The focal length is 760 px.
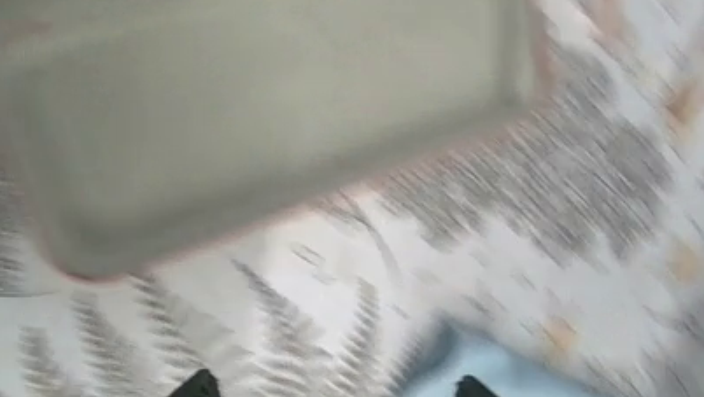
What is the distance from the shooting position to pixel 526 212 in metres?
0.266

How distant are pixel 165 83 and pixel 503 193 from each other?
0.118m

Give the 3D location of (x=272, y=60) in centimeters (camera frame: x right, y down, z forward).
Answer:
(-2.4, -4.0, 23.1)

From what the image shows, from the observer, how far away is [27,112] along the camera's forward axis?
20.9cm

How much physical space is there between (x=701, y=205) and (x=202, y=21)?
0.199 m

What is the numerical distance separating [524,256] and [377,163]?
66mm

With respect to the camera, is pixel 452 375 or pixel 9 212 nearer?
pixel 9 212

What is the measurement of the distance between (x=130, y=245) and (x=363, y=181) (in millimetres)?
75

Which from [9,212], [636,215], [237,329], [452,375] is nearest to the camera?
[9,212]

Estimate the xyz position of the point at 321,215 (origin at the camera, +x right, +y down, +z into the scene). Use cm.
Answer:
(-1.0, 0.6, 24.0)

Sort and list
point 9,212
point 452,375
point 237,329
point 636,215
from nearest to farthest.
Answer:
point 9,212, point 237,329, point 452,375, point 636,215

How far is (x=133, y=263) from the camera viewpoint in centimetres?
22.2

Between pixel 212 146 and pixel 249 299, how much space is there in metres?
0.049

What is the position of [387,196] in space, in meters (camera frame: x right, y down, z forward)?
(0.012, 0.000, 0.248)

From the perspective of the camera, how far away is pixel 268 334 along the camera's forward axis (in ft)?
0.780

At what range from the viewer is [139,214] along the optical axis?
0.221 meters

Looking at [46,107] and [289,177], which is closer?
[46,107]

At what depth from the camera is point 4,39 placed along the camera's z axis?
0.674 ft

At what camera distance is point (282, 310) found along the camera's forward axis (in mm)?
239

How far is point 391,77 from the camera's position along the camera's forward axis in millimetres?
244

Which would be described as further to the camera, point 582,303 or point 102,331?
point 582,303

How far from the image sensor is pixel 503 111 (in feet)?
0.850

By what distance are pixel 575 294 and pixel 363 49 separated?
11.9cm
